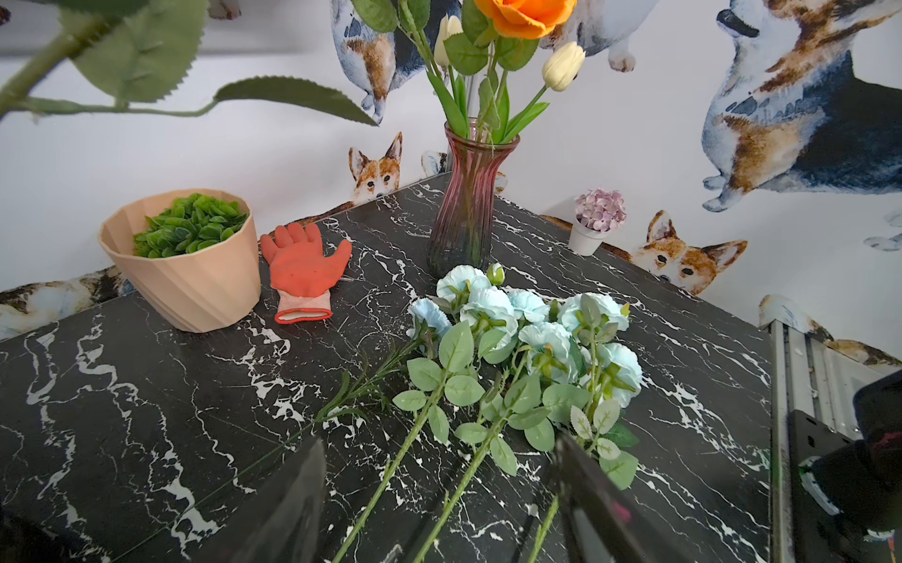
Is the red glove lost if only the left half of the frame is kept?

no

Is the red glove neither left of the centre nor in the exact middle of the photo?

no

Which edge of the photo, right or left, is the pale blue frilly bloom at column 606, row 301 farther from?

left

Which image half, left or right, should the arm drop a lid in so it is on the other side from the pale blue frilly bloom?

left

